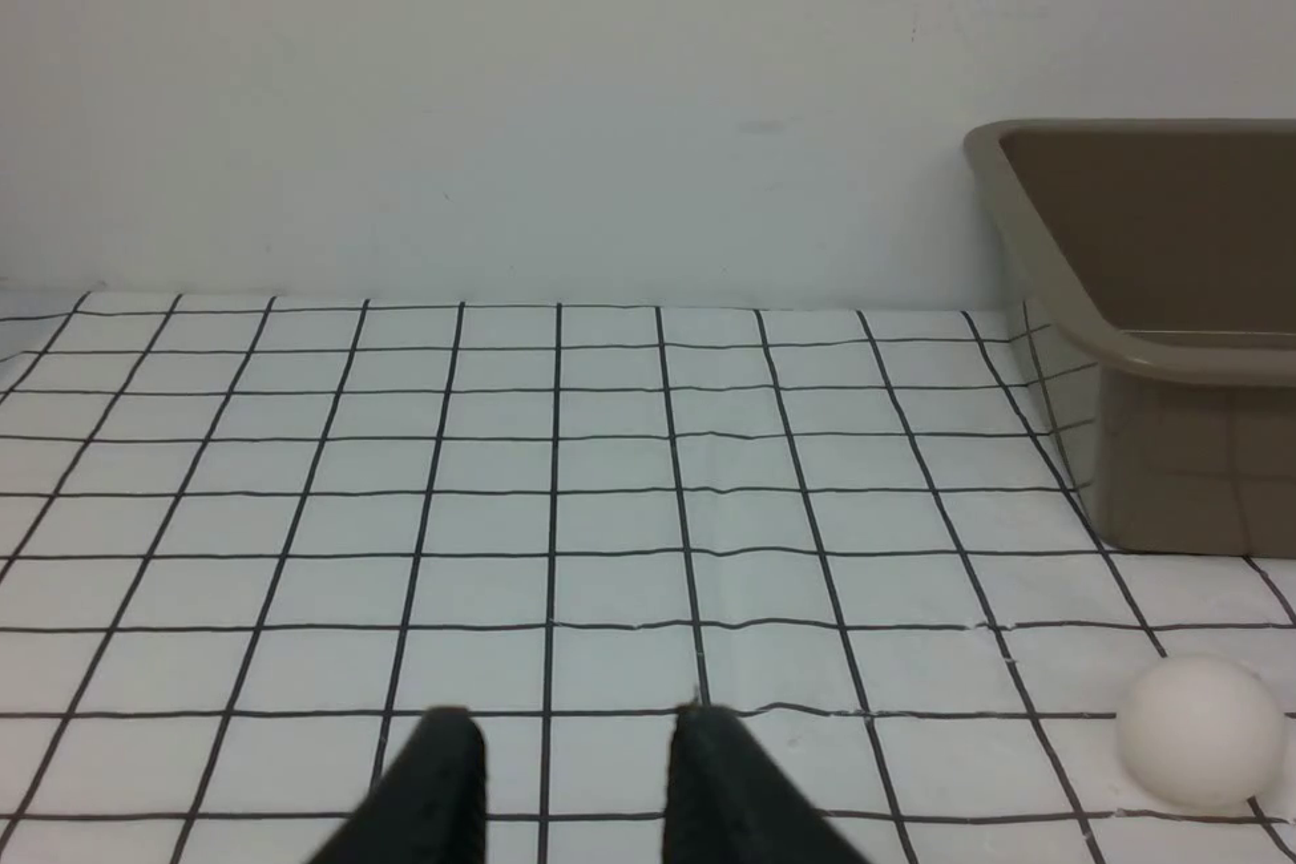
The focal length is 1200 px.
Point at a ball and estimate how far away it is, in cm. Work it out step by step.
Pixel: (1200, 731)
Endpoints: (1200, 655), (1200, 814)
Apparent span = 814 - 655 = 159 px
Physical span ≈ 4.2 cm
Distance from the camera = focal length · physical span / apparent span = 1200 · 4.2 / 159 = 31.7 cm
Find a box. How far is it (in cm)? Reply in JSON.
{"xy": [1069, 319], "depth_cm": 40.6}
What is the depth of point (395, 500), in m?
0.43
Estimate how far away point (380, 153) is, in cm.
55.7
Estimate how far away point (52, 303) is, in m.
0.56
